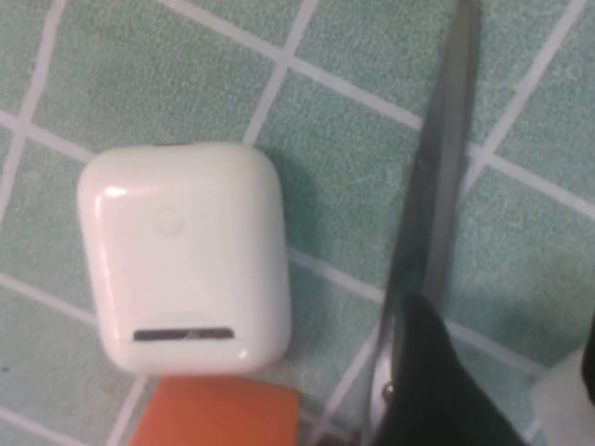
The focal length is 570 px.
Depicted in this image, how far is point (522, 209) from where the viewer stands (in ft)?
0.429

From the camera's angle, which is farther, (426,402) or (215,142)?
(215,142)

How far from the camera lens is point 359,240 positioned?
0.135m

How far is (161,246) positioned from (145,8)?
51mm

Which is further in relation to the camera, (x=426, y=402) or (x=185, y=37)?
(x=185, y=37)

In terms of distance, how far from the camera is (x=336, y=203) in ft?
0.435

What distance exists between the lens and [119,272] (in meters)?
0.119

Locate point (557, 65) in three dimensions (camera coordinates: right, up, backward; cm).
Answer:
(5.4, 3.3, -12.1)

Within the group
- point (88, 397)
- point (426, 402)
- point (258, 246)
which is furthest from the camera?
point (88, 397)

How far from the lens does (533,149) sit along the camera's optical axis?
4.98 inches

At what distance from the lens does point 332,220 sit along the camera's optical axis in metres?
0.134

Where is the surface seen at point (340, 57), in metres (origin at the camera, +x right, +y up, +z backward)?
(0.009, 0.035, -0.123)

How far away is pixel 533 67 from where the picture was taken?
12.2 centimetres

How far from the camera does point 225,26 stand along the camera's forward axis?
0.401 ft

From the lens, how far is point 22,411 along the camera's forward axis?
0.512ft

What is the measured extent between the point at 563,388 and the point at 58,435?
0.430 ft

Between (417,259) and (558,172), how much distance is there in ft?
0.118

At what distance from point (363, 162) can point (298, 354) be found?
0.052 m

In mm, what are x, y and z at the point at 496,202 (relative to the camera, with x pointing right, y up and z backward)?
(45, 5, -131)

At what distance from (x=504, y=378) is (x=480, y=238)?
0.127 ft

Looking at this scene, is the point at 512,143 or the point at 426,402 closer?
the point at 426,402

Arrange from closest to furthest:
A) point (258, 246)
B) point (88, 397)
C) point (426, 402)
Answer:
point (426, 402) < point (258, 246) < point (88, 397)

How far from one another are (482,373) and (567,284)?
3.0cm
